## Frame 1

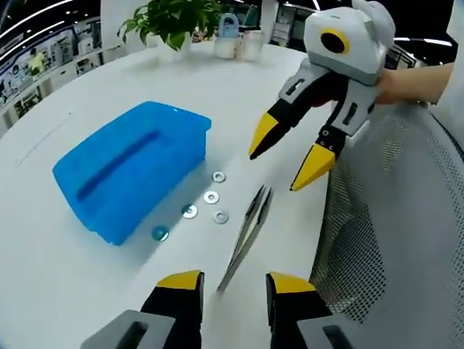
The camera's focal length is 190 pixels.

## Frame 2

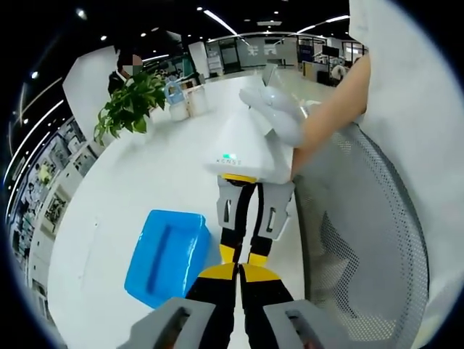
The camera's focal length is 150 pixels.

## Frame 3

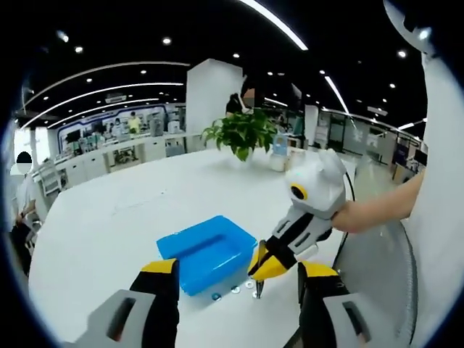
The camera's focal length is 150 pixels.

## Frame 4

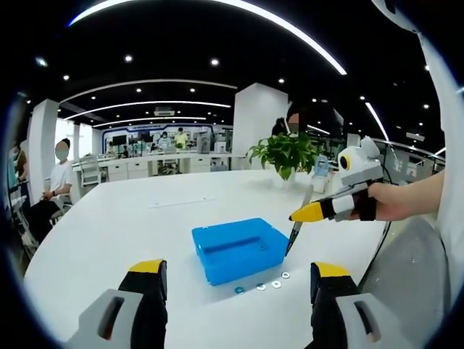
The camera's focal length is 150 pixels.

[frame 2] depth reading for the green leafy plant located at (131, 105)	15.4 inches
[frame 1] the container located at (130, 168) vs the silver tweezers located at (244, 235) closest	the silver tweezers
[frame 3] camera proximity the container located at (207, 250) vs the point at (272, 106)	the container located at (207, 250)
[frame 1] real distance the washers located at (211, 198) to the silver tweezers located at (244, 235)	2.2 inches
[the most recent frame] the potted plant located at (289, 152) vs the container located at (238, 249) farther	the potted plant
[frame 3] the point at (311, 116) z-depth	175.6 inches
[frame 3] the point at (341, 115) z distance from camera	149.5 inches
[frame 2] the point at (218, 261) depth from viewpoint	9.2 inches
